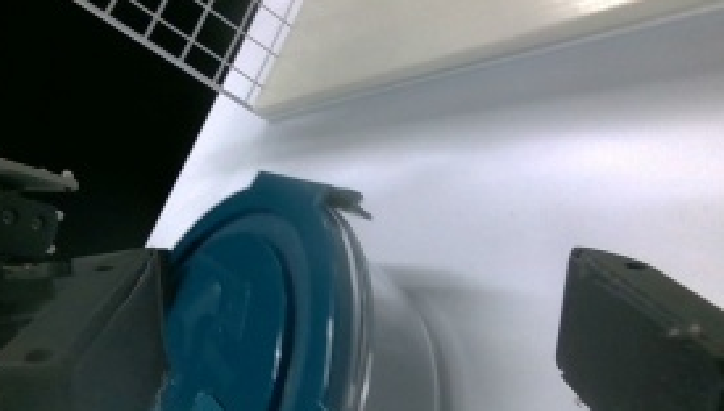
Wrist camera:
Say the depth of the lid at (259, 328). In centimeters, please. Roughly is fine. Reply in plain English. The lid at (259, 328) appears at a camera distance of 16 centimeters.
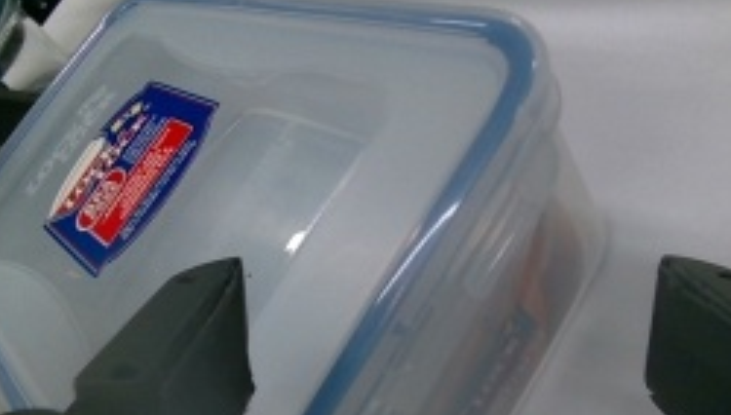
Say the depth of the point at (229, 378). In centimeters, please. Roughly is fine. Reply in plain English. The point at (229, 378) appears at a camera distance of 9 centimeters.
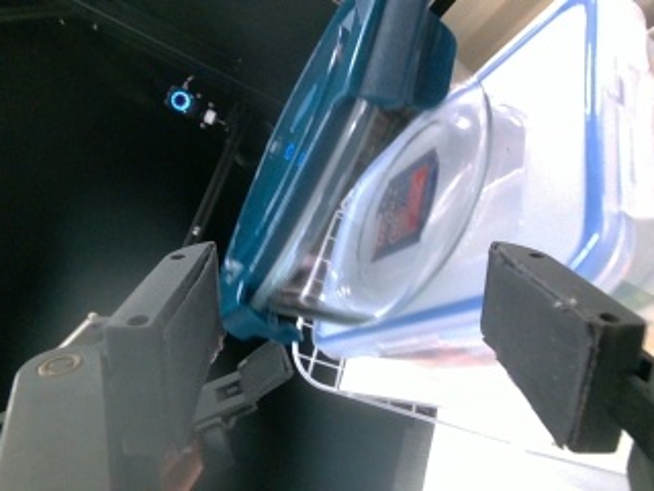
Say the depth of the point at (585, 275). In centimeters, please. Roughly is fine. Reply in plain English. The point at (585, 275) appears at a camera distance of 12 centimeters.
